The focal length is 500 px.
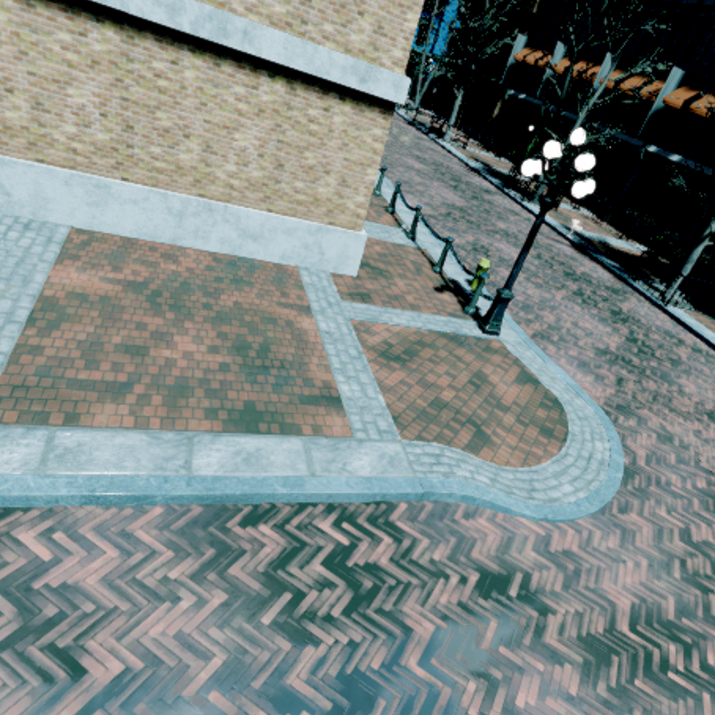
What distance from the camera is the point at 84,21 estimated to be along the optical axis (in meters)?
7.72

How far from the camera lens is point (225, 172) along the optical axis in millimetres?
9108

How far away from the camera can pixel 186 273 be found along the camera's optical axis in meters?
8.66

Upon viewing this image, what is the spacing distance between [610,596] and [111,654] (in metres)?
4.90

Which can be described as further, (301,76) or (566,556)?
(301,76)

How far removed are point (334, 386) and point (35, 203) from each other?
5738 millimetres

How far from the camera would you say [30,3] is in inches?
296

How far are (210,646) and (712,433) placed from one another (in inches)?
386

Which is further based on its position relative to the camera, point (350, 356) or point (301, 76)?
point (301, 76)

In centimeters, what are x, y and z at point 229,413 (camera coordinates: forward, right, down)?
(598, -148, 69)

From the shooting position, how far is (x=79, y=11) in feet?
25.1

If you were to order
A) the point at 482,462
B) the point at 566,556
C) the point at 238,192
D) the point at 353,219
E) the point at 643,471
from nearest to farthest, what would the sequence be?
1. the point at 566,556
2. the point at 482,462
3. the point at 643,471
4. the point at 238,192
5. the point at 353,219

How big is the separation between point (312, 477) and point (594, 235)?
68.7ft

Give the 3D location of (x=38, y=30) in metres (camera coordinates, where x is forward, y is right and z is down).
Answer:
(7.68, -4.24, -4.32)

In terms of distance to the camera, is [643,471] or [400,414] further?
[643,471]

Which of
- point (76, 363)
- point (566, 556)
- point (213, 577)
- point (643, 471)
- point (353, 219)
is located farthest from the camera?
point (353, 219)

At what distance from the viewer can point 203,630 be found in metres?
3.86

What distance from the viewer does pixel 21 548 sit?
4111mm

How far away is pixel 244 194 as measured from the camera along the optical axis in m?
9.36

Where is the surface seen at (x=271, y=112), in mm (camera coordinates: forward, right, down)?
(8777, -1339, -3876)

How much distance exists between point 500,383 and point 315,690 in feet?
19.4

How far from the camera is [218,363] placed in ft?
22.2

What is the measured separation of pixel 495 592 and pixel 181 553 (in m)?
3.06
